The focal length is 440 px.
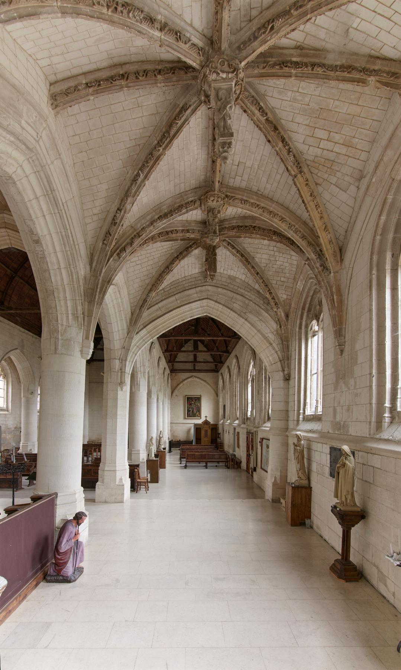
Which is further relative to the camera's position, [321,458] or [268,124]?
[321,458]

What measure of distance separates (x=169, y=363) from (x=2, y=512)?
80.4 feet

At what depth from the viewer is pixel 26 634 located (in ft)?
16.1

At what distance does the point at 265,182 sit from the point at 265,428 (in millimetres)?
8961

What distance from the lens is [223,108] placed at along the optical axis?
616 centimetres

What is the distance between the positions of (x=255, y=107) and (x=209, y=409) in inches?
1215

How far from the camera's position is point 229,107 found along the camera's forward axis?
6.15m

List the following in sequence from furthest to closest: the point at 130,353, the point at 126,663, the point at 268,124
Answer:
1. the point at 130,353
2. the point at 268,124
3. the point at 126,663

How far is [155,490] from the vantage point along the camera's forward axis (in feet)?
49.0

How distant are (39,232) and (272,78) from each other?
422 cm

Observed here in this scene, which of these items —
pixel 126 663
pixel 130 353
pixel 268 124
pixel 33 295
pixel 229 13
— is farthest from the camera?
pixel 33 295

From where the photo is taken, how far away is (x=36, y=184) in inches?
262

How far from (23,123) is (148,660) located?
20.5 feet

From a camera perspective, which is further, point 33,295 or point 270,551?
point 33,295

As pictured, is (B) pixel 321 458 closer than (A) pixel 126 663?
No

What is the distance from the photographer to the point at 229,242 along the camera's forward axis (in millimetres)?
11961

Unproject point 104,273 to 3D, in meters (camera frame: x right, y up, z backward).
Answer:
(-1.89, 1.21, -8.73)

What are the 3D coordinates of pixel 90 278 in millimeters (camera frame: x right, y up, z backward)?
(-2125, 1098, -8594)

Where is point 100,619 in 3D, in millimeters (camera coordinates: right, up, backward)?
(-1190, -3390, -5297)

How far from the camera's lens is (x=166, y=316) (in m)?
14.4

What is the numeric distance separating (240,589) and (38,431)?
163 inches

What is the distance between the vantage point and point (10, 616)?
531cm

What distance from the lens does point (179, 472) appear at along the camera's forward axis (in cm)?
2019
